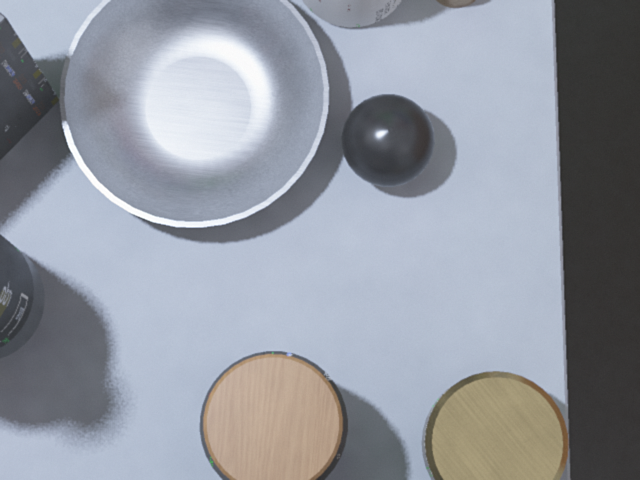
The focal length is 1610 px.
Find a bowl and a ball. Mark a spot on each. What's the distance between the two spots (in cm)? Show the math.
Bowl: at (194, 105), depth ≈ 100.7 cm
Ball: at (388, 140), depth ≈ 95.1 cm
Offset in the image plane ≈ 12.2 cm
Depth offset = 100.7 - 95.1 = 5.6 cm
Distance = √(offset in the image plane² + depth offset²) = √(12.2² + 5.6²) = 13.4 cm
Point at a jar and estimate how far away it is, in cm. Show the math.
Pixel: (273, 420)
Edge pixels: (200, 415), (346, 415)
Size in the image = 346 - 200 = 146 px
Real size ≈ 8.2 cm
Distance from the camera = focal length × real size / size in the image = 1610 × 8.2 / 146 = 90.4 cm
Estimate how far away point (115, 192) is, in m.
0.969
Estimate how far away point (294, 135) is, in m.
0.991
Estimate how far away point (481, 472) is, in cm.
94.3
